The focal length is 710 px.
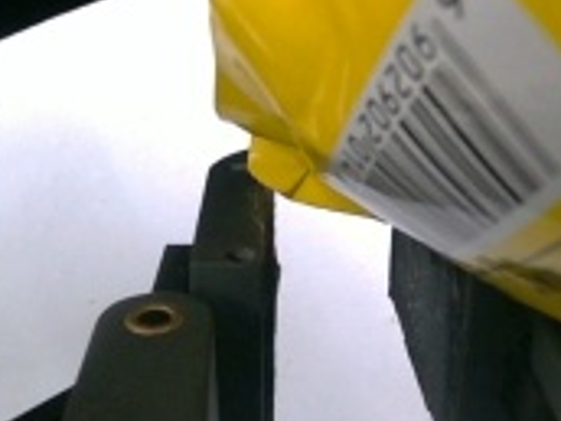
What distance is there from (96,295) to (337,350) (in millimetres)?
97

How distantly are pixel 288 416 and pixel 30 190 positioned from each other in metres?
0.158

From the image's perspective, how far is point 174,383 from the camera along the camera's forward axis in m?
0.065

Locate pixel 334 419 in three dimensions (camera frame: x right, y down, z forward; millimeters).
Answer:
(18, 68, 237)

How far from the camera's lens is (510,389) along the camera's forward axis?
8.1 centimetres

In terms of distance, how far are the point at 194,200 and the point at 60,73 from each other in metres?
0.119

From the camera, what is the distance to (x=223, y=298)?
81 mm

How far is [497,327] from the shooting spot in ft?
0.261

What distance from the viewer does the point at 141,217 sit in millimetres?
299

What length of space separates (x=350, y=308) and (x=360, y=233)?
3.3 centimetres

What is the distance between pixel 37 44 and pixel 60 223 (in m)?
0.128

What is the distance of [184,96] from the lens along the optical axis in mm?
340

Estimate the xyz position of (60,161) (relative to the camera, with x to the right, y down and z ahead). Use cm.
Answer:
(-10.1, -2.3, 32.6)

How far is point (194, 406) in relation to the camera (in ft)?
0.204

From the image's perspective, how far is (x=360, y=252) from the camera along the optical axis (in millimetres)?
274

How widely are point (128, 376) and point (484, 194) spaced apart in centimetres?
3.6

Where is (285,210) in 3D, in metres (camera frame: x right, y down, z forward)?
(0.002, 0.000, 0.291)

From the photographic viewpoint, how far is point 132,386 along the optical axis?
6.4 centimetres
